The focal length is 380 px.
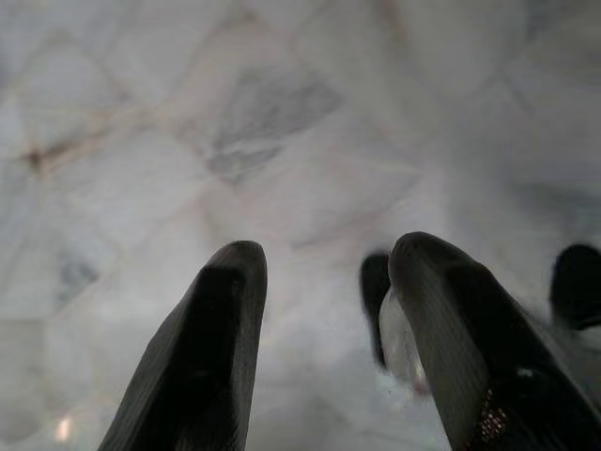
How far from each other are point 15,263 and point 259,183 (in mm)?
560

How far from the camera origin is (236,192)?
2.303ft

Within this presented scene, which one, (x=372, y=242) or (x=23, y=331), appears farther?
(x=23, y=331)

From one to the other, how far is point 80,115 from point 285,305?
22.57 inches

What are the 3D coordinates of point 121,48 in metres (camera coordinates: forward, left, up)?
(0.774, 0.371, 0.359)

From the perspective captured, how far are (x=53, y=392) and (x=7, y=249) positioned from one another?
1.041ft

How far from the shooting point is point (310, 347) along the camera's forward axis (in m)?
0.703

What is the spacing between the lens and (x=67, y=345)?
2.603ft

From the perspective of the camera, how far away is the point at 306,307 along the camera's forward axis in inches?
27.47

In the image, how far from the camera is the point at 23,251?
0.795m

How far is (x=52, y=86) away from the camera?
0.793 meters

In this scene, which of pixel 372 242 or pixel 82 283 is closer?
pixel 372 242

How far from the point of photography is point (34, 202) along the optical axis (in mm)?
790

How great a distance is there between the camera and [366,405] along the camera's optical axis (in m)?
0.696

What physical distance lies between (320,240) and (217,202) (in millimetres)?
204

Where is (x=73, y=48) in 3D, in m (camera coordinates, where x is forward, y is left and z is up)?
(0.789, 0.478, 0.367)

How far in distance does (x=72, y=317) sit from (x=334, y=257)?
1.833ft

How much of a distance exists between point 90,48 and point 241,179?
1.448 ft

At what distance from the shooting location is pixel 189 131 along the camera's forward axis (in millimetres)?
721

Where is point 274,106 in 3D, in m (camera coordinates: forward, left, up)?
(0.684, 0.052, 0.211)

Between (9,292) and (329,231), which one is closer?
(329,231)
